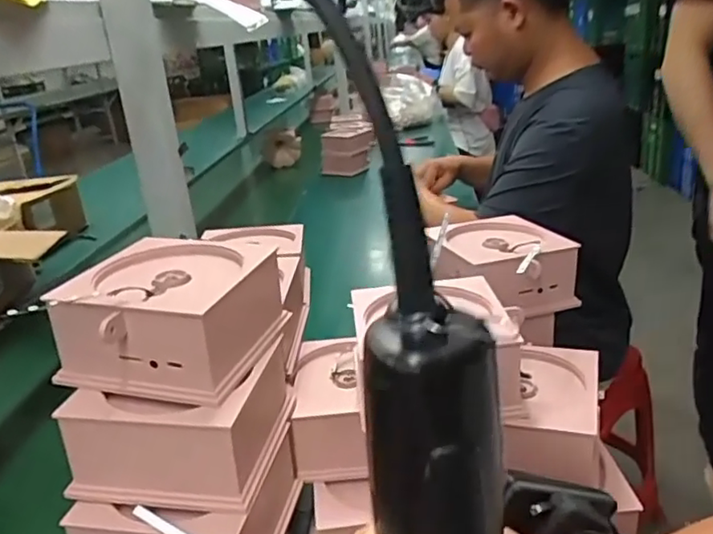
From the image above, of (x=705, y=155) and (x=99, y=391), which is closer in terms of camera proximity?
(x=99, y=391)

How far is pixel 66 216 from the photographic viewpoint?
4.438 ft

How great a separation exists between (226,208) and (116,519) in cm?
154.5

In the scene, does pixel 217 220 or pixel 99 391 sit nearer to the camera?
pixel 99 391

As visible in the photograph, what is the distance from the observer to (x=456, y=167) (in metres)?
1.249

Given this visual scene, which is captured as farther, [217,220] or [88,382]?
[217,220]

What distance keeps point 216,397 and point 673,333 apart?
5.214 feet

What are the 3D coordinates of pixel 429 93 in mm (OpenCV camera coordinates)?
(268, -633, 2240)

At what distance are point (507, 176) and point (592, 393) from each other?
1.858 ft

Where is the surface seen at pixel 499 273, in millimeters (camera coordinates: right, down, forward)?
(116, 6, 499)

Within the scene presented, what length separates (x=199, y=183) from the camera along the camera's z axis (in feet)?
7.289

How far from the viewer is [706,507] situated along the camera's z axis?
5.085ft

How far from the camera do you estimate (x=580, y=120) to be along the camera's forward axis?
3.030 feet

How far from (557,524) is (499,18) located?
89.5 cm

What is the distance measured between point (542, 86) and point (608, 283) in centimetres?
40.9

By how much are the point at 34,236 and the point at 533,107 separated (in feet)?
2.697

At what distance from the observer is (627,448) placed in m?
1.342

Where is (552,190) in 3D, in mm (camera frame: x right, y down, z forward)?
(300, -118, 942)

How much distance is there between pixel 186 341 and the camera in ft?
1.090

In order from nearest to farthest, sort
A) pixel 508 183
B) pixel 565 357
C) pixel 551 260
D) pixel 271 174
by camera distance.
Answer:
1. pixel 565 357
2. pixel 551 260
3. pixel 508 183
4. pixel 271 174

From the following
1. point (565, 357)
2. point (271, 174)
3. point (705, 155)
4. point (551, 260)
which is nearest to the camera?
point (565, 357)

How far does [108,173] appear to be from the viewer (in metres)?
1.431

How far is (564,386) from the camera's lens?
1.438 ft
